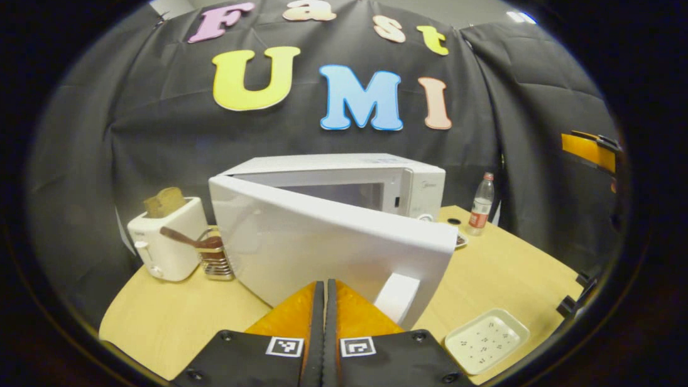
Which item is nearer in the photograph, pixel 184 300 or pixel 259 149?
pixel 184 300

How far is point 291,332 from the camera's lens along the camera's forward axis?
74mm

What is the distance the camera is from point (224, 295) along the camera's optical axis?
32.0cm

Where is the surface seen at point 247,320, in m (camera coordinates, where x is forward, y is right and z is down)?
(0.269, -0.173, 0.269)

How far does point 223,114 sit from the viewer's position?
22.95 inches

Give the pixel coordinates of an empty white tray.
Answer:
(486, 340)

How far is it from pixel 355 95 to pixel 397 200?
57.8 centimetres

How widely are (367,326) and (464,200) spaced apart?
1.075 m

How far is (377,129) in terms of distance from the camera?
79.6 cm

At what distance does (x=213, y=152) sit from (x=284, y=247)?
0.623m

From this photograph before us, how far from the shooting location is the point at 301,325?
80 millimetres

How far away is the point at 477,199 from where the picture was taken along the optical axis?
0.573 metres

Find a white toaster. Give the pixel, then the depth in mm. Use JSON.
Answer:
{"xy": [167, 245], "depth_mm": 291}

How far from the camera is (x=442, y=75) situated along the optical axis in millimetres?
831

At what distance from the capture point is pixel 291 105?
67.0cm

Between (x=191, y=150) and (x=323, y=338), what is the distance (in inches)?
30.96

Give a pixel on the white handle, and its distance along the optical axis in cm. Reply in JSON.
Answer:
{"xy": [398, 296], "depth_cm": 11.4}

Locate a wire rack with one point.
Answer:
[215, 258]

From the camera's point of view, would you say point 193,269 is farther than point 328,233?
Yes

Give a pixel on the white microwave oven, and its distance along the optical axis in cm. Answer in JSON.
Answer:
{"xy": [359, 179], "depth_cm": 37.0}

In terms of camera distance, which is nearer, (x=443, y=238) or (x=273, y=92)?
(x=443, y=238)

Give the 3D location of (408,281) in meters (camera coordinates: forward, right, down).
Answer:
(0.125, 0.047, 0.070)
